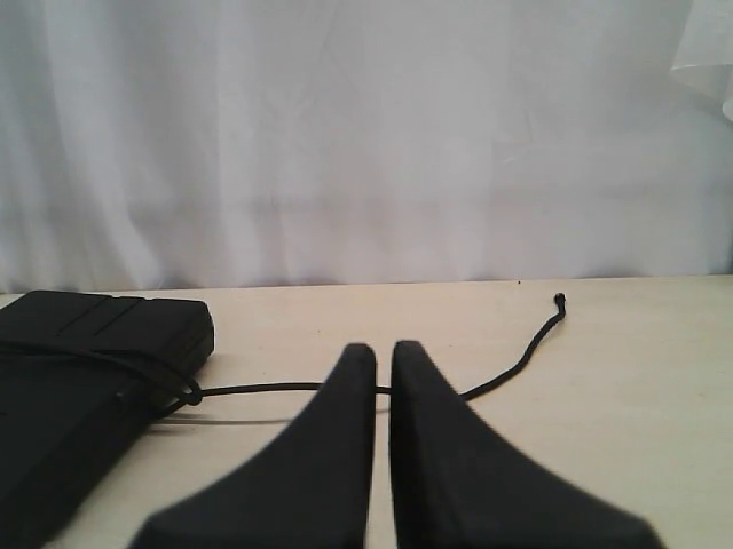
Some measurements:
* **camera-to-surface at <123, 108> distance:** 68 cm
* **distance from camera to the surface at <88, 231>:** 74 cm
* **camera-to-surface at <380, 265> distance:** 74 cm
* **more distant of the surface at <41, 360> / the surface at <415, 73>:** the surface at <415, 73>
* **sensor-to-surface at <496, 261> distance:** 73 cm
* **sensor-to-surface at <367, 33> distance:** 63 cm
